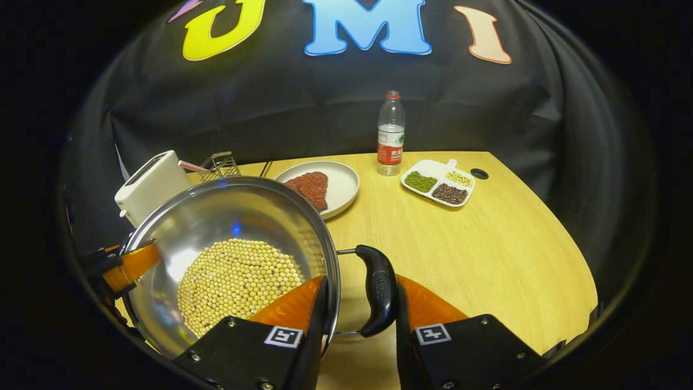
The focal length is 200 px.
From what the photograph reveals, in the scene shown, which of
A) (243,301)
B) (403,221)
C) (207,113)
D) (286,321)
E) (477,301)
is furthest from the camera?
(207,113)

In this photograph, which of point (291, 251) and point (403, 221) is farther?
point (403, 221)

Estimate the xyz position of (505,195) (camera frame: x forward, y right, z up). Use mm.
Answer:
(379, 395, -2)

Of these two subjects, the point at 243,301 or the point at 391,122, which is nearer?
the point at 243,301

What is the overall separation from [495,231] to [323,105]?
20.71 inches

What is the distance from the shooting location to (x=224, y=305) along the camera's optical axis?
14.9 centimetres

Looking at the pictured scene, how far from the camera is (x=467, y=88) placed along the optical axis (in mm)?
414

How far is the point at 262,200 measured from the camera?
8.25 inches

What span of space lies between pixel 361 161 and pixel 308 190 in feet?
0.670

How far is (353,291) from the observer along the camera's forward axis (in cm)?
25.4

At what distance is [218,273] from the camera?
0.597ft

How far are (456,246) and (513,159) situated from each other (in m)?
0.557

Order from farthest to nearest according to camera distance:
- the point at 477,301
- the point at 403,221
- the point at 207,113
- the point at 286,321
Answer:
the point at 207,113 → the point at 403,221 → the point at 477,301 → the point at 286,321

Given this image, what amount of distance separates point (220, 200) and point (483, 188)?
1.754 feet

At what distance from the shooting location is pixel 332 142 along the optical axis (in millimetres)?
553

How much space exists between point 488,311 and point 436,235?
18.2 centimetres

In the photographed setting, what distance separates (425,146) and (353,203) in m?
0.328

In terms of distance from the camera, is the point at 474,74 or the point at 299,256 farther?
the point at 474,74

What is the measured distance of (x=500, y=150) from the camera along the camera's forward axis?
1.729 feet

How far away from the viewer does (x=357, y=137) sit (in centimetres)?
54.3

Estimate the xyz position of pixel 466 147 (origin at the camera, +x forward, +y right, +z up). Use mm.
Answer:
(541, 384, 178)

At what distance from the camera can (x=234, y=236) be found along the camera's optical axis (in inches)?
8.87

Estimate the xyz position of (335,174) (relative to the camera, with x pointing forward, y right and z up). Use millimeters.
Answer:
(485, -28, 58)
